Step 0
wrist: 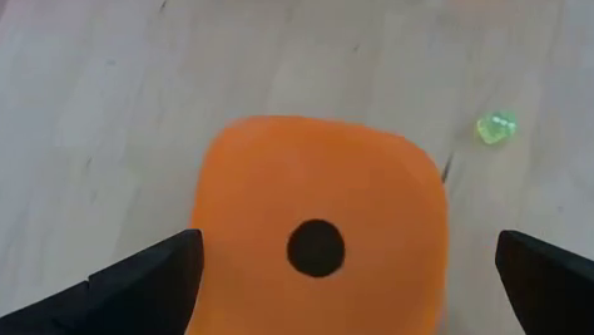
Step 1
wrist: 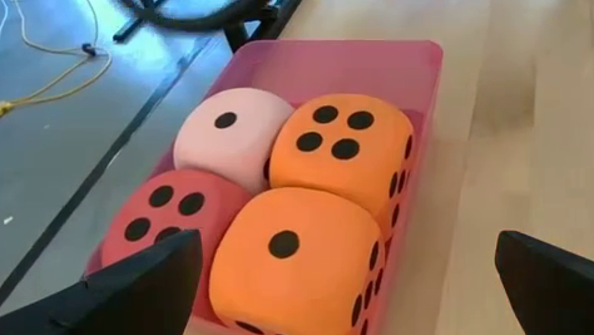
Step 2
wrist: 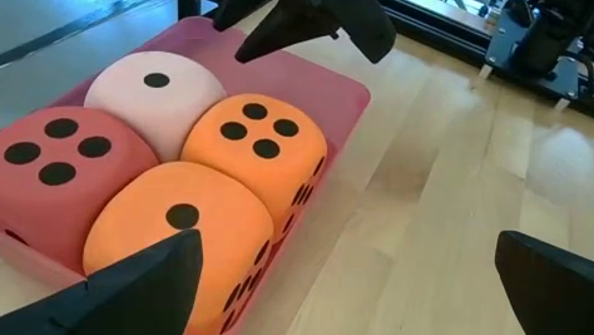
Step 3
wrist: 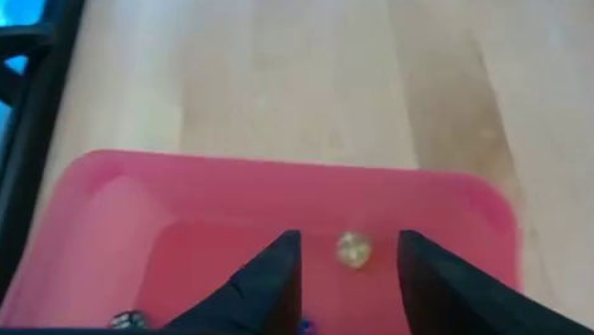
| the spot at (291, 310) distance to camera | 82 mm |
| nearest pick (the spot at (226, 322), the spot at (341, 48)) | The spot at (226, 322) |
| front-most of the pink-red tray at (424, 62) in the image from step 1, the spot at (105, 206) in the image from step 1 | The pink-red tray at (424, 62) in the image from step 1 |
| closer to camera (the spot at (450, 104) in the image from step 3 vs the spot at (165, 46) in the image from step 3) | The spot at (450, 104) in the image from step 3 |
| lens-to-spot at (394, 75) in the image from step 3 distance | 253 mm |
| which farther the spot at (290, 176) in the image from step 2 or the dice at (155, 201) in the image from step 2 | The spot at (290, 176) in the image from step 2 |
